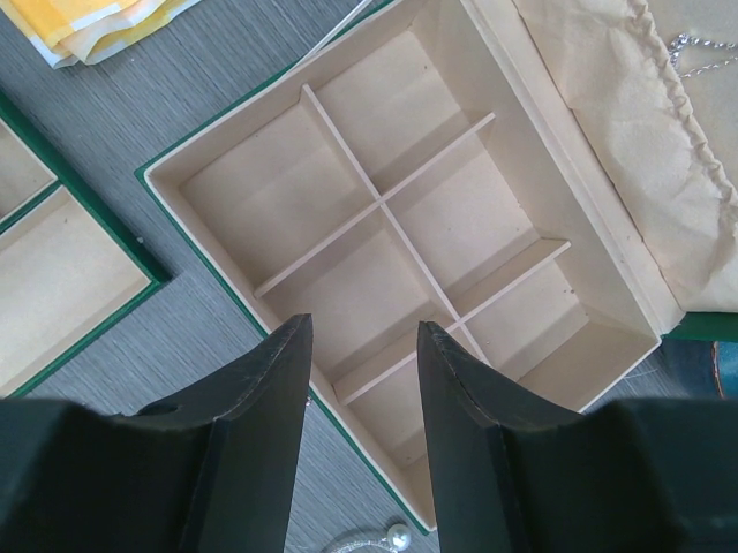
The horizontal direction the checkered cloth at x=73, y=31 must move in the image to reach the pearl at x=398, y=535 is right.
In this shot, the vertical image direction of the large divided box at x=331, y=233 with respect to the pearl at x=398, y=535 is up.
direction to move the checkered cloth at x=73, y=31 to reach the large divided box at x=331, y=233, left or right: right
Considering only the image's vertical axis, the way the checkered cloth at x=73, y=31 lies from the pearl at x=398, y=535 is up.
